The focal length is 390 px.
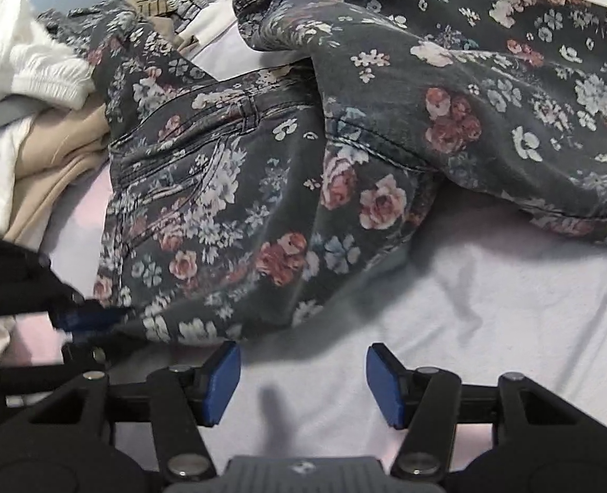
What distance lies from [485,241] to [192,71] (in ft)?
0.803

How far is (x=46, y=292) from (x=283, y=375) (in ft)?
0.411

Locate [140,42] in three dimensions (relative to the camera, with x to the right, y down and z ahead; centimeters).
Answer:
(-13.8, -17.4, 27.9)

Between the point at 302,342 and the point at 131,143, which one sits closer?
the point at 302,342

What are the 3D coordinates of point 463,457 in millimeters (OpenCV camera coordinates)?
(60, 79, 124)

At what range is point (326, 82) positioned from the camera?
0.162 metres

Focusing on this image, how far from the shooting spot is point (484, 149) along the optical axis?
14.5 cm

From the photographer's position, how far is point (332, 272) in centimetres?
15.7

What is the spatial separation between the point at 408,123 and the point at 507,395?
4.47 inches

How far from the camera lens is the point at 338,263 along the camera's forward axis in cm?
15.7

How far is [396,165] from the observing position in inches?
6.11

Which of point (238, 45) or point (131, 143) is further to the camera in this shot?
point (238, 45)

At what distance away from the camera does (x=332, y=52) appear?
0.528 ft

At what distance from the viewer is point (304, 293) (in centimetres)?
16.0

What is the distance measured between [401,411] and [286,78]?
221 millimetres

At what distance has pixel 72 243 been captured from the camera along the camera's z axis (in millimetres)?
296

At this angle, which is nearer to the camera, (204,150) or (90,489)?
(90,489)

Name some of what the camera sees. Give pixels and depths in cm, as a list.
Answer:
- bed [522, 324]: 14.9 cm
